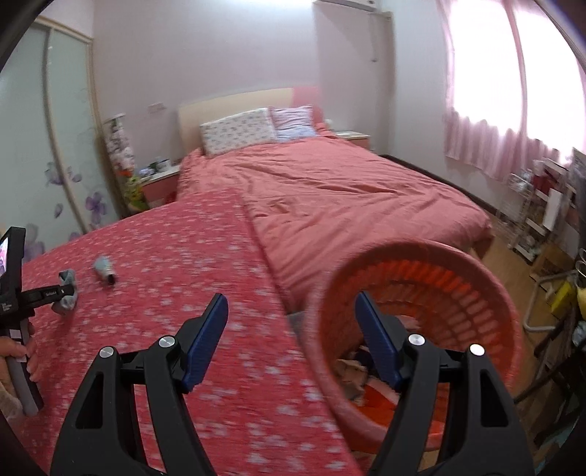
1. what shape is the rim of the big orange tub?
Round
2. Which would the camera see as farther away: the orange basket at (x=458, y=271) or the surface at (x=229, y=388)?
Measured from the camera, the farther of the orange basket at (x=458, y=271) and the surface at (x=229, y=388) is the orange basket at (x=458, y=271).
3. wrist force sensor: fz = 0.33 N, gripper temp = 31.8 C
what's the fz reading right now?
The wrist force sensor reads fz at 0.33 N.
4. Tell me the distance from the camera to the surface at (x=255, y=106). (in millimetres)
The distance between the camera and the surface at (x=255, y=106) comes out to 1914 millimeters.
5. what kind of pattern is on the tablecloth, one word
Floral
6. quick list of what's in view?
A bed with pillows, a table with a patterned red cloth, a large plastic tub, a curtained window, a wardrobe and some black gripper fingers.
